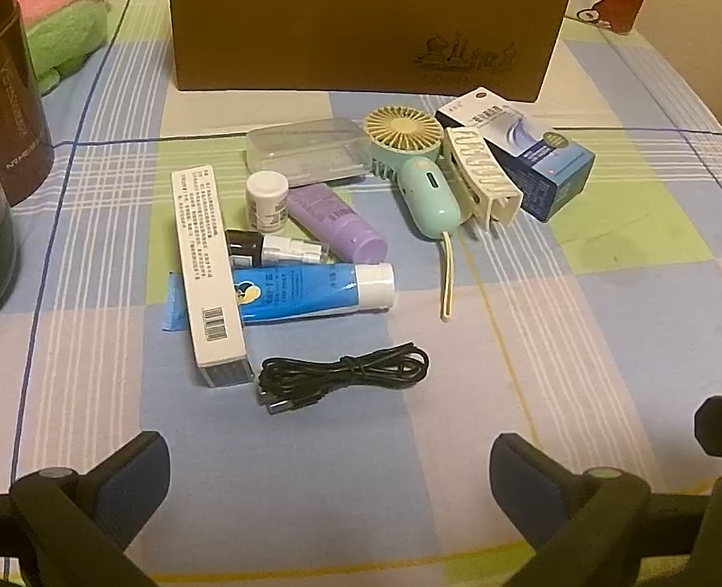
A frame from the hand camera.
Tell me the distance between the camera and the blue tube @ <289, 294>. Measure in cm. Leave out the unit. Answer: 36.7
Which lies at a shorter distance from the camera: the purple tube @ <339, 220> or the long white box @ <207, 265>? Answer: long white box
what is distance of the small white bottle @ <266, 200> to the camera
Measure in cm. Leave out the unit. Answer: 37.6
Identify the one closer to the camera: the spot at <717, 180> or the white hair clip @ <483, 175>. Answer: white hair clip @ <483, 175>
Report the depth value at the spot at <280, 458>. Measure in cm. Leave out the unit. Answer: 31.3
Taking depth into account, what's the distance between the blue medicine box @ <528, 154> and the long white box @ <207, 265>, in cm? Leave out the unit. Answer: 25.6
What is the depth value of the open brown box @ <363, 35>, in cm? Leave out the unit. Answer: 48.7
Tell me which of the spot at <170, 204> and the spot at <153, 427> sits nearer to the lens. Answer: spot at <153, 427>
